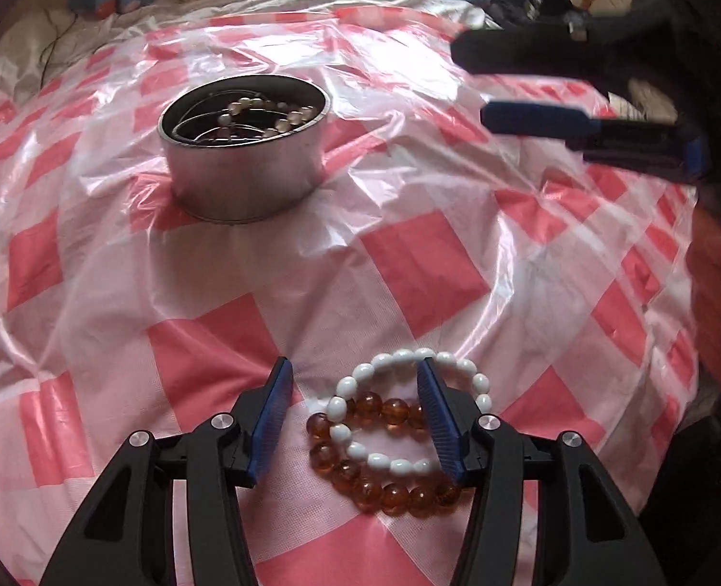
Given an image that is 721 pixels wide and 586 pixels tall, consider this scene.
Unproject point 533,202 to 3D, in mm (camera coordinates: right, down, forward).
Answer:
(141, -73, 204)

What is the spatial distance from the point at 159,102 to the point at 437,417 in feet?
1.027

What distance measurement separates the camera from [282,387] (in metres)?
0.103

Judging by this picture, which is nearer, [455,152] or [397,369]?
[397,369]

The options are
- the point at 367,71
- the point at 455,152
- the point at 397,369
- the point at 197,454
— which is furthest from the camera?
the point at 367,71

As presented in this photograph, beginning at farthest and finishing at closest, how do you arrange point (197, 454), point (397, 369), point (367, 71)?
point (367, 71) > point (397, 369) > point (197, 454)

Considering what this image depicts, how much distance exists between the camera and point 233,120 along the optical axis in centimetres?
14.1

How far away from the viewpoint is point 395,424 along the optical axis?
11.4 centimetres

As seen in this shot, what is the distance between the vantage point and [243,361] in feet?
0.377

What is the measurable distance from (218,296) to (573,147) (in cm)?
18.9

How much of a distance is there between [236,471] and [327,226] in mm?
117

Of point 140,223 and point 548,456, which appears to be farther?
point 140,223

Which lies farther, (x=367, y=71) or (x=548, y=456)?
(x=367, y=71)

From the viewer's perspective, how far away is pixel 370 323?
5.13 inches

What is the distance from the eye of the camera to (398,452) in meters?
0.109

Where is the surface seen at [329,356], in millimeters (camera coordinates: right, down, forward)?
(-13, 27, 123)

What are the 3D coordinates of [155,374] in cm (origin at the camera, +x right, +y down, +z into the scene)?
(-8.7, 3.5, 10.1)

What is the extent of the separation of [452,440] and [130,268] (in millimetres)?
156

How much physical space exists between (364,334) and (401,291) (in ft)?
0.089

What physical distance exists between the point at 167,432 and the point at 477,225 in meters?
0.196

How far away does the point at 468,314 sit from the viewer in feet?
0.470

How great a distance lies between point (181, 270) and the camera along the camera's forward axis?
0.123m

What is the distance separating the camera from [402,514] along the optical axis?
0.093m
